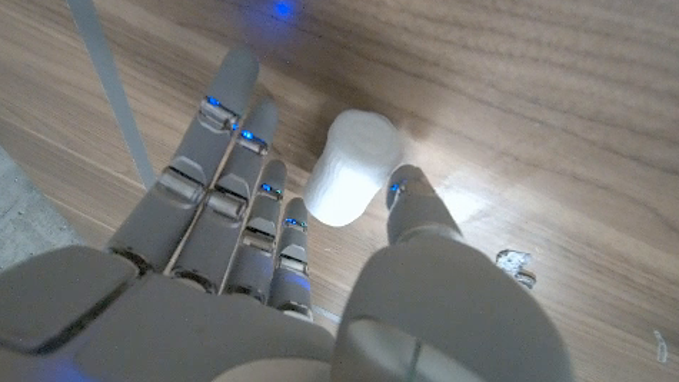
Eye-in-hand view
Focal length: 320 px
the small white bandage roll at <353, 169> z distance from camera: 13.7cm.
range the small white bandage roll at <353, 169> to the point at <145, 65>: 13.4cm.
farther one between the point at <29, 16> and the point at <668, 66>: The point at <29, 16>.
the point at <145, 65> rearward offset from the point at <489, 47>: 5.3cm.
measured depth of the point at <86, 96>: 21.2cm.
